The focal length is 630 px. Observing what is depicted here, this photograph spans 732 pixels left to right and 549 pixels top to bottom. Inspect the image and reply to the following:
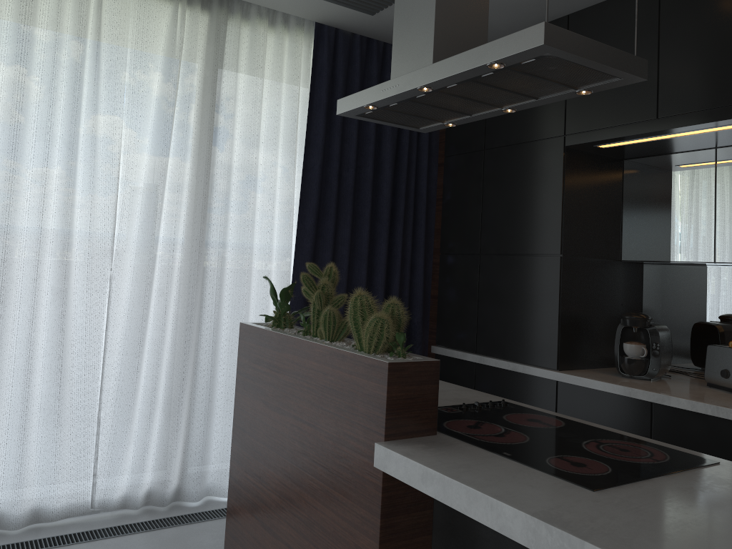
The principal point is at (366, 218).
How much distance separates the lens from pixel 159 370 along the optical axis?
10.00 ft

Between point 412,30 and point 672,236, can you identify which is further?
point 672,236

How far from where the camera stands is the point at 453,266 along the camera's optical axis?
12.4 ft

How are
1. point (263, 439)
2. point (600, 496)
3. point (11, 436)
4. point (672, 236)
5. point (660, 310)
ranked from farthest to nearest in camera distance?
point (660, 310)
point (672, 236)
point (11, 436)
point (263, 439)
point (600, 496)

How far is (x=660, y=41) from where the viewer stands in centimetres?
276

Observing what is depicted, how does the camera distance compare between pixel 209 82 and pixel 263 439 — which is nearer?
pixel 263 439

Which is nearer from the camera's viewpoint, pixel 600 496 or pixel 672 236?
pixel 600 496

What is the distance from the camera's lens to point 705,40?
2590 millimetres

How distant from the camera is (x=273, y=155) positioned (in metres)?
3.42

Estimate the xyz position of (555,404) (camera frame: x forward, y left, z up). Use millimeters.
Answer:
(3059, -919, -905)

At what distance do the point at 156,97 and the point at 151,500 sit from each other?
6.42 ft

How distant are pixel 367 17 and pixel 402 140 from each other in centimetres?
78

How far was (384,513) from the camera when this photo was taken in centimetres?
164

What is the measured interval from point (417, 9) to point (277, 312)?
4.02ft

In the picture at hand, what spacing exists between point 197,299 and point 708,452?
233 centimetres

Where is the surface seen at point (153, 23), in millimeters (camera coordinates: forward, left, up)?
(3096, 1043, 956)

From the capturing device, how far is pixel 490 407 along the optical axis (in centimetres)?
212

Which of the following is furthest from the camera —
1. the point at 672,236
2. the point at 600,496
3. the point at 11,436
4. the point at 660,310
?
the point at 660,310

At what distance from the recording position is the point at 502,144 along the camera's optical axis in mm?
3521

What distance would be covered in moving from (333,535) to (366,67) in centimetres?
266

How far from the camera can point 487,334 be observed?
3486 millimetres

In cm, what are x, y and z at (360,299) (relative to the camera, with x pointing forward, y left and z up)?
(185, 2, -24)

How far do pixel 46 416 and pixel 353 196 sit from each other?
1.86 meters
